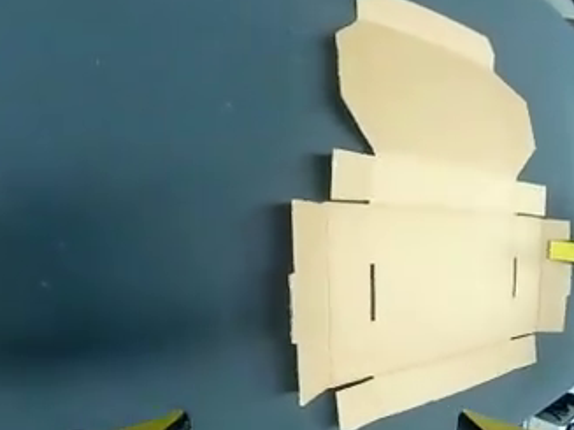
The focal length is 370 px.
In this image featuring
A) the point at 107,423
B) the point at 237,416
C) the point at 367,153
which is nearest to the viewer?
the point at 107,423

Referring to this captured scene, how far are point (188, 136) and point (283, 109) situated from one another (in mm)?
72

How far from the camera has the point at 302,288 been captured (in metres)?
0.25

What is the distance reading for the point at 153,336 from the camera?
8.57 inches

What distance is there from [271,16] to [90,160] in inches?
6.95

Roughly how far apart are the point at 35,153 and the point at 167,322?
0.15 metres

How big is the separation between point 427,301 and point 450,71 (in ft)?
0.78

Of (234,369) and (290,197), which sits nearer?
(234,369)

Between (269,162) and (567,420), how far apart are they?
72.26 inches

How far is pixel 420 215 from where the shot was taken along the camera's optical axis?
0.999 ft

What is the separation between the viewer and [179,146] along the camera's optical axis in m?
0.24

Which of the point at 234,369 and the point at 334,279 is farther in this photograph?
the point at 334,279

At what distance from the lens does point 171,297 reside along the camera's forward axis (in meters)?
0.23

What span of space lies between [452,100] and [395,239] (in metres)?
0.16

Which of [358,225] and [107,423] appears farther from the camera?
[358,225]

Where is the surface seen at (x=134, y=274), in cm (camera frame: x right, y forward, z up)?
(-9.7, 21.9, -3.4)

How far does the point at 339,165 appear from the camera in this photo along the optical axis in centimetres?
27.9

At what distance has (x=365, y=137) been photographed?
29.2cm

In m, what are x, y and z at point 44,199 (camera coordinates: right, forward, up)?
(-0.156, 0.202, 0.019)

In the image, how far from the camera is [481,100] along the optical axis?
35.6 cm

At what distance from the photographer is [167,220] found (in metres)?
0.23

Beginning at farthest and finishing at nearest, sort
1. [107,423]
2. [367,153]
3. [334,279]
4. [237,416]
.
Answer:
1. [367,153]
2. [334,279]
3. [237,416]
4. [107,423]

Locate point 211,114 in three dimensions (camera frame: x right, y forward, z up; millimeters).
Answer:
(-53, 248, 71)
